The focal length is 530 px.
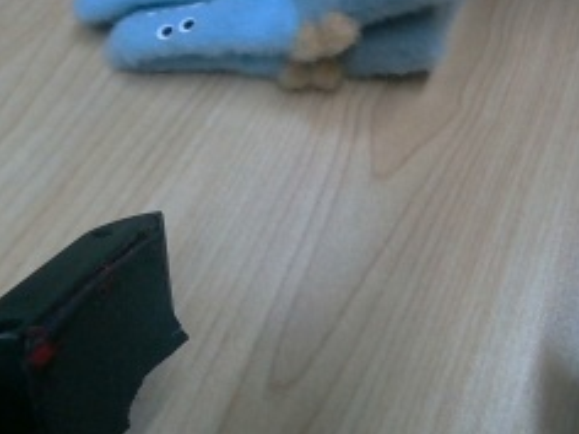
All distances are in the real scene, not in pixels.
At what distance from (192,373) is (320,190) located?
0.177 ft

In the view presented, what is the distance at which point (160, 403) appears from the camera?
11.4 centimetres

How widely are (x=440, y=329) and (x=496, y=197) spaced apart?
0.039 meters

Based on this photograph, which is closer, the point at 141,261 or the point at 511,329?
the point at 141,261

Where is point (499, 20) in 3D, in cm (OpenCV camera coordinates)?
(6.7, -6.3, 16.4)

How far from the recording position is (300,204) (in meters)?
0.136

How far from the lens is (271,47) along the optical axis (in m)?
0.154

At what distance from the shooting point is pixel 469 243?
122mm

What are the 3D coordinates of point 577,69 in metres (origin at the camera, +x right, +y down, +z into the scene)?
(0.085, -0.043, 0.147)

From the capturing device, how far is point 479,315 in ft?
0.367

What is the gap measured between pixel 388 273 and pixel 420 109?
53 millimetres

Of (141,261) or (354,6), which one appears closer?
(141,261)

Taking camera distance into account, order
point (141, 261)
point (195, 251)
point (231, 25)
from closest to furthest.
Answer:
point (141, 261), point (195, 251), point (231, 25)

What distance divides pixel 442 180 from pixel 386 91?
0.036 metres

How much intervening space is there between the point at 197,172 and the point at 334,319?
58 millimetres

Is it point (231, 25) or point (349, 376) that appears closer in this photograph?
point (349, 376)

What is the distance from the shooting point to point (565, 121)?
138mm

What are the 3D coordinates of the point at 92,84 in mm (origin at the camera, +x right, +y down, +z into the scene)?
(-61, -41, 175)

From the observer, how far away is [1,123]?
0.171m

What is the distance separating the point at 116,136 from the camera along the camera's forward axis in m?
0.160

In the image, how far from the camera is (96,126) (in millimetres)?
164

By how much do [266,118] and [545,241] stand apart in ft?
0.273

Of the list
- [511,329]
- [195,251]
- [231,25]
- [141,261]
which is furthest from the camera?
[231,25]
